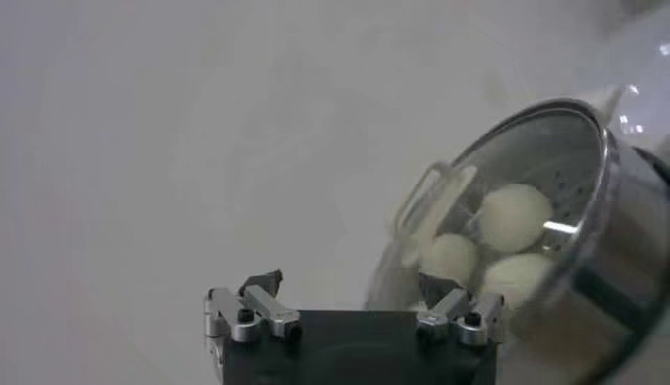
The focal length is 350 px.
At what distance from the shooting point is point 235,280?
25.62 inches

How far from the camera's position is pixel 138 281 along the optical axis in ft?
2.065

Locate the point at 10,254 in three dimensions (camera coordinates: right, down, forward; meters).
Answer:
(-0.579, 0.108, 0.606)

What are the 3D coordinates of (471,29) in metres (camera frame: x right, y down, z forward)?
(0.282, -0.343, 0.715)

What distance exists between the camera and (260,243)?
0.658 meters

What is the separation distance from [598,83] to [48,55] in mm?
1099

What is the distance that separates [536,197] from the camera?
37.1cm

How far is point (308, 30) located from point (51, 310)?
2.308 feet

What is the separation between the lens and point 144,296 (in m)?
0.630

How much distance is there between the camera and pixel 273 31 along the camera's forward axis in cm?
67.4

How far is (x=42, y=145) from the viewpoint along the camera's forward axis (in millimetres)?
616

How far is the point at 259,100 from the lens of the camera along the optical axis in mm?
668

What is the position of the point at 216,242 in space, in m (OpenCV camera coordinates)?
(-0.228, 0.091, 0.648)

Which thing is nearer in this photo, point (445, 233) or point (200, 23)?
point (445, 233)

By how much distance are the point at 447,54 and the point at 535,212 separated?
461 mm

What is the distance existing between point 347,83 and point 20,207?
25.19 inches

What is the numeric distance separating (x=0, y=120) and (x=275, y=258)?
0.547 metres

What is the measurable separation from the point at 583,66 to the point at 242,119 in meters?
0.738

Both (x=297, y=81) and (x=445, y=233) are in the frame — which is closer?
(x=445, y=233)

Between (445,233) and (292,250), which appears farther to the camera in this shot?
(292,250)

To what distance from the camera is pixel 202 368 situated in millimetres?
639
